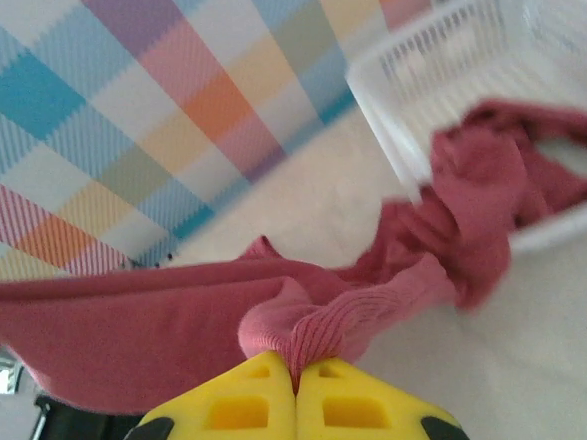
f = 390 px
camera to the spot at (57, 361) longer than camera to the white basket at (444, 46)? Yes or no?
No

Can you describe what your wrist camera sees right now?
Your yellow gripper fingers are pinching a reddish-pink knit garment with a ribbed section. Part of the garment stretches off to the left, and the rest trails over the edge of a white plastic basket at the upper right. The basket sits on a pale surface, with a colourful checked fabric behind it.

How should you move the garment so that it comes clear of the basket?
Keep a firm grip and lift it slowly

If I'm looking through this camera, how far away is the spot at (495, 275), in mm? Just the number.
316

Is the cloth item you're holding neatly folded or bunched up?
Bunched up

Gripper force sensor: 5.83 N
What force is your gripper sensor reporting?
5.83 N

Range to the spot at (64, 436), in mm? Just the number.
403

